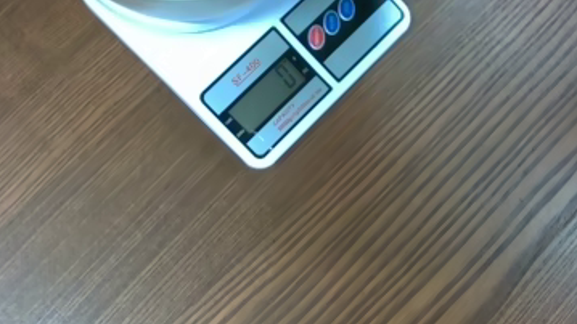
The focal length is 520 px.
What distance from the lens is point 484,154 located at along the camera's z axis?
0.364 meters

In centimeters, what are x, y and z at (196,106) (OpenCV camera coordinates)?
(-5.7, -3.4, 32.2)

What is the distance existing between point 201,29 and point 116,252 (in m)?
0.148

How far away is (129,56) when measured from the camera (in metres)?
0.344

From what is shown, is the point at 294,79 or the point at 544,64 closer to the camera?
the point at 294,79

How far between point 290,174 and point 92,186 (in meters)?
0.127

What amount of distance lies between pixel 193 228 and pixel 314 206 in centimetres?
8.0

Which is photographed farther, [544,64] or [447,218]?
[544,64]

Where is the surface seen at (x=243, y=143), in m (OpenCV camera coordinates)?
(-0.028, -0.011, 0.325)

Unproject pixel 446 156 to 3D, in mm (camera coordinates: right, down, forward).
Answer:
(107, -4, 360)

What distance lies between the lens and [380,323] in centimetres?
33.7

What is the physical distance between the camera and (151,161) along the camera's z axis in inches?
13.20

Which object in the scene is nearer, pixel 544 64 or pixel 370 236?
pixel 370 236

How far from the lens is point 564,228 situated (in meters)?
0.363

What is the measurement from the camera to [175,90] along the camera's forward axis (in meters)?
0.322

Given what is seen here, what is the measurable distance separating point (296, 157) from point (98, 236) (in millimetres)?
136

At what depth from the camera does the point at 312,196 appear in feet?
1.130

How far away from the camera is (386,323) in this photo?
338mm

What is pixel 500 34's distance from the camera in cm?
37.9

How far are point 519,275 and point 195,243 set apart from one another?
8.64 inches

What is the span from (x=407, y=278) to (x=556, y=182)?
12.8cm

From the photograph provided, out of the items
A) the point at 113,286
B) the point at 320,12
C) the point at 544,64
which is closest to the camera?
the point at 113,286

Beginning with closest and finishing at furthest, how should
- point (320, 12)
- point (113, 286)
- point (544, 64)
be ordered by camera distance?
point (113, 286) < point (320, 12) < point (544, 64)
